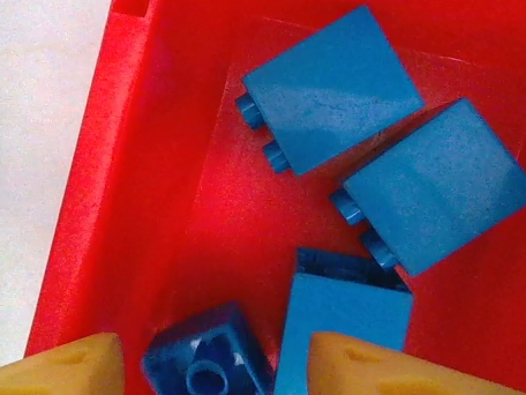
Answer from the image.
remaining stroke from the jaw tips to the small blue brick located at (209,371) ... 3.2 cm
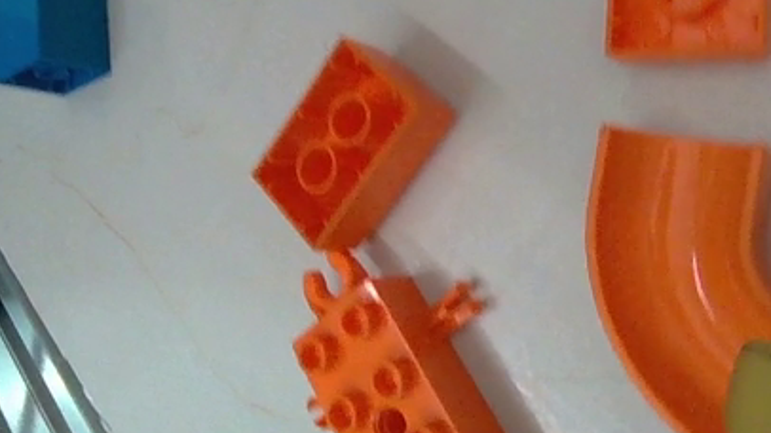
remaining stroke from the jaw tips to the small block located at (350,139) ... 10.0 cm
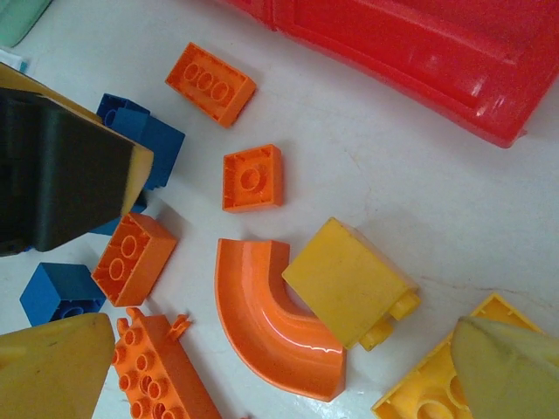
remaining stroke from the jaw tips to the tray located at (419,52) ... 6.6 cm
